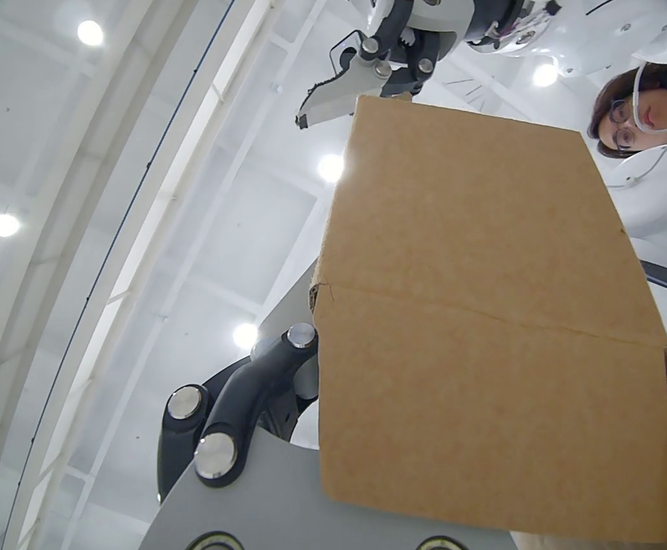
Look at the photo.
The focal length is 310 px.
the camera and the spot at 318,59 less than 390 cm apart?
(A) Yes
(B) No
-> A
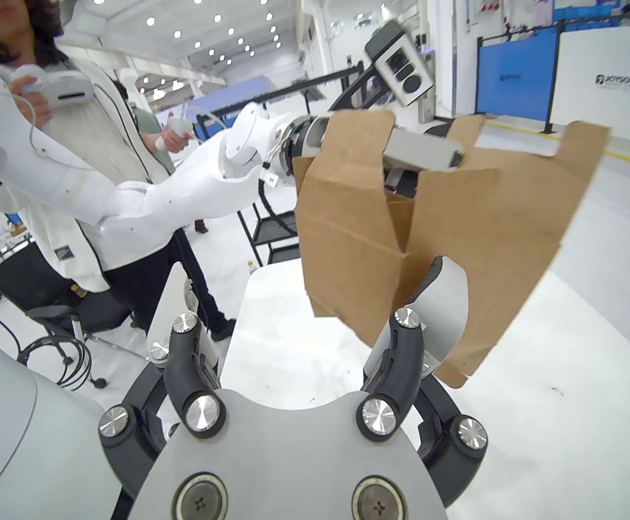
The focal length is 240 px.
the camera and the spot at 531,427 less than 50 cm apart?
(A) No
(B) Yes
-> B
